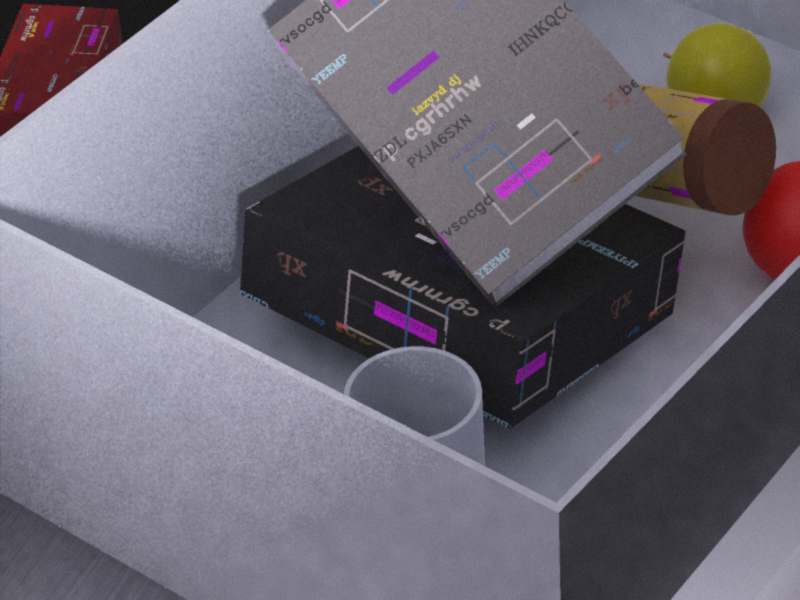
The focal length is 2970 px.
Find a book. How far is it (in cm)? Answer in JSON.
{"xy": [485, 120], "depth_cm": 163.7}
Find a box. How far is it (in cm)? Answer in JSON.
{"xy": [417, 295], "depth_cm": 165.1}
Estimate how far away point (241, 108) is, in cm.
173.5
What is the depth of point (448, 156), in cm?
163.4
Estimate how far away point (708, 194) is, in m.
1.703
